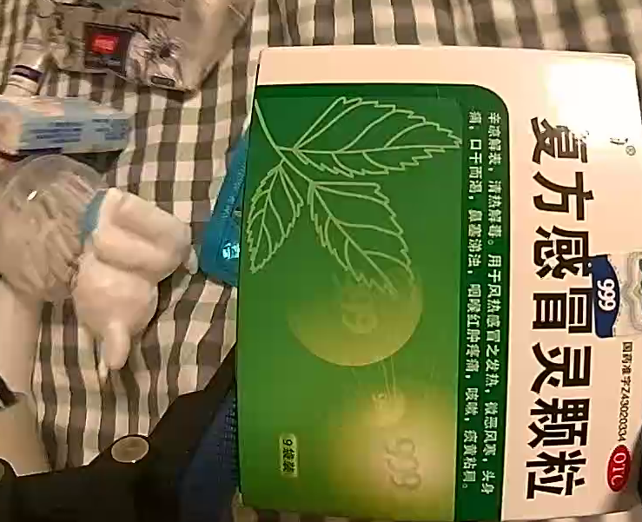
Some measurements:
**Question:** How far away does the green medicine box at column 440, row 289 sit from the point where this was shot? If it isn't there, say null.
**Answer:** The depth at the green medicine box at column 440, row 289 is 9.0 centimetres.

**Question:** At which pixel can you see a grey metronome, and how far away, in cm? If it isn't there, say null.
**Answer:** null

